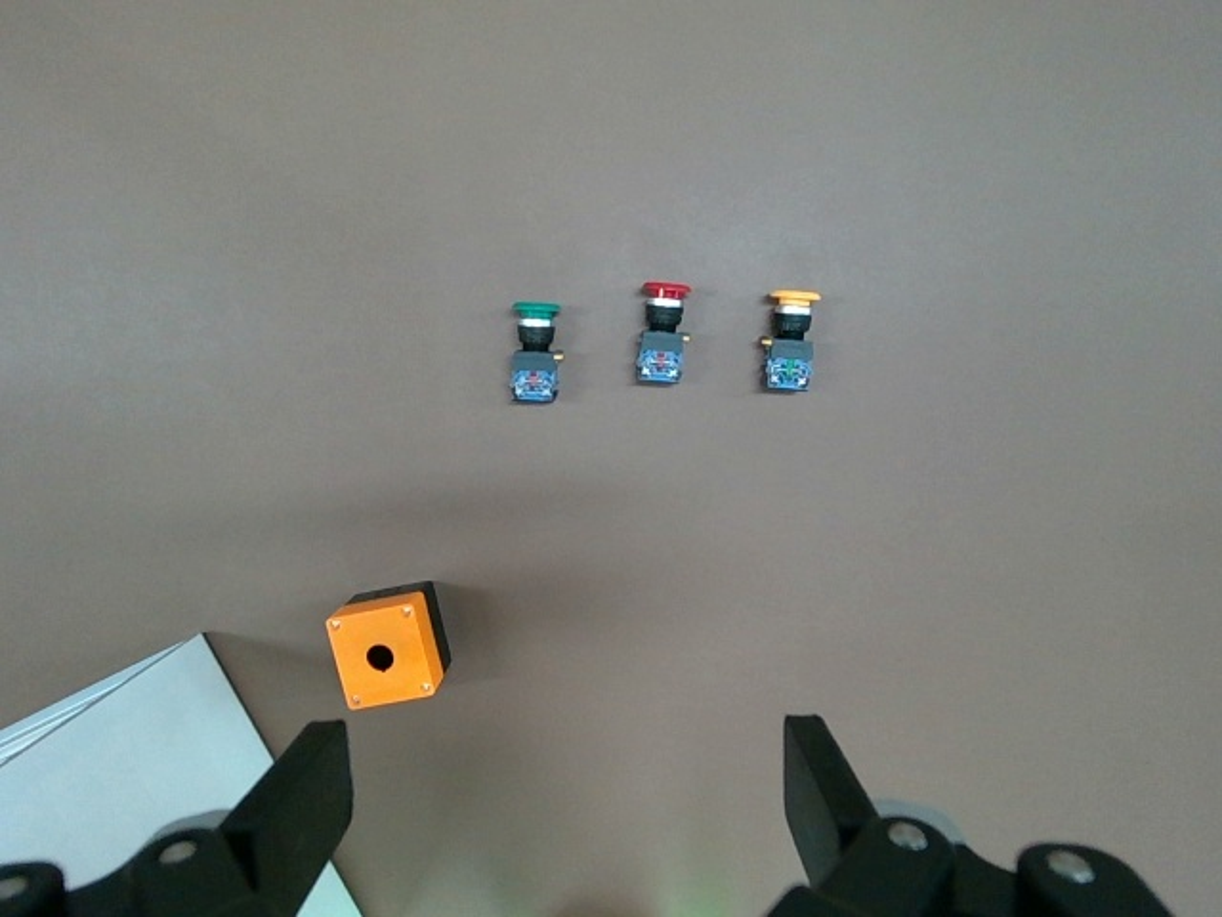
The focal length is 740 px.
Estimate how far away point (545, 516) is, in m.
0.629
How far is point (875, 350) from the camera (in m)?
0.606
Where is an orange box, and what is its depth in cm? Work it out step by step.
Pixel: (388, 635)
Opposite edges: (334, 657), (443, 635)
Apparent span = sqrt((443 - 334)^2 + (657 - 635)^2) = 111 px
Physical span ≈ 8.6 cm
Depth = focal length * physical span / apparent span = 740 * 8.6 / 111 = 57.3 cm
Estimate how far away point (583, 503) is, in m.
0.627
